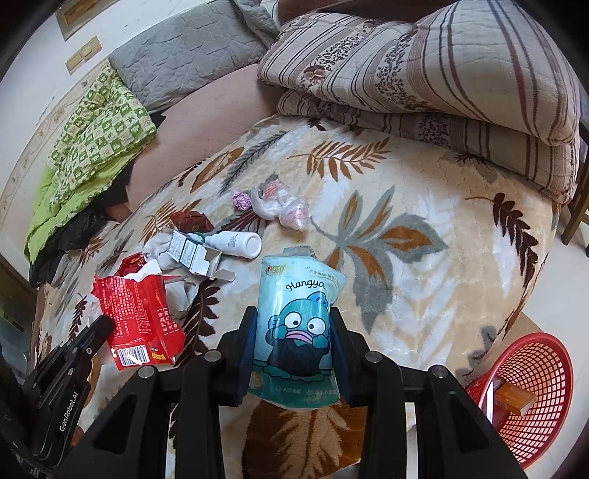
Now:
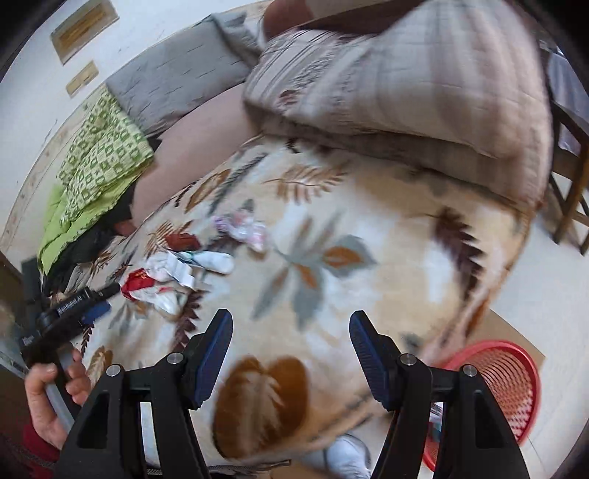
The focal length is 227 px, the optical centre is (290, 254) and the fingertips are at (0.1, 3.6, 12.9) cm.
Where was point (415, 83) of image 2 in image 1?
[485, 58]
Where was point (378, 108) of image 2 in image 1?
[441, 79]
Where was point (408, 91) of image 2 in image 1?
[476, 66]
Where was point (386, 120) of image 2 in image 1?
[448, 94]
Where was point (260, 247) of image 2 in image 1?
[301, 224]
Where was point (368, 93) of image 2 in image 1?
[428, 63]
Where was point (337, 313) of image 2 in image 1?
[411, 305]
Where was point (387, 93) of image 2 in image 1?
[452, 65]
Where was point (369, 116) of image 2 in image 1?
[428, 88]
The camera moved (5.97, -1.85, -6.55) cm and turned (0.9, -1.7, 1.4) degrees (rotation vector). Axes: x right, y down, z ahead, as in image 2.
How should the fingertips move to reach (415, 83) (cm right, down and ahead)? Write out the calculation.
Match in image 1: (485, 58)
Lens distortion: too large to triangulate
Depth by eye ≈ 13.6 cm
Right of the camera ≈ 11.3 cm
Down from the camera ≈ -15.5 cm
Offset = (right, down, depth) - fingertips = (11.3, -15.5, 13.6) - (0.1, 3.6, 12.9) = (11.2, -19.1, 0.7) cm
Would closing now pinch that exact spot? no
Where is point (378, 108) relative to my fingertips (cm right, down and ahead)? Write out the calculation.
Match in image 1: (441, 79)
Lens distortion: too large to triangulate
Depth by eye ≈ 19.6 cm
Right of the camera ≈ 9.6 cm
Down from the camera ≈ -16.0 cm
Offset = (right, down, depth) - fingertips = (9.6, -16.0, 19.6) - (0.1, 3.6, 12.9) = (9.5, -19.6, 6.7) cm
Would closing now pinch that exact spot? no
